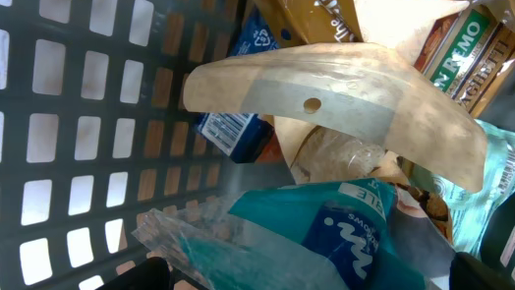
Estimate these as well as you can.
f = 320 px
Going 2.6 inches along the direction the fingers point: short of the mint-green plastic wipes sachet at (x=514, y=148) still?
Yes.
Where does the mint-green plastic wipes sachet at (x=514, y=148) sit, left or right, with respect to the gripper?
Right.
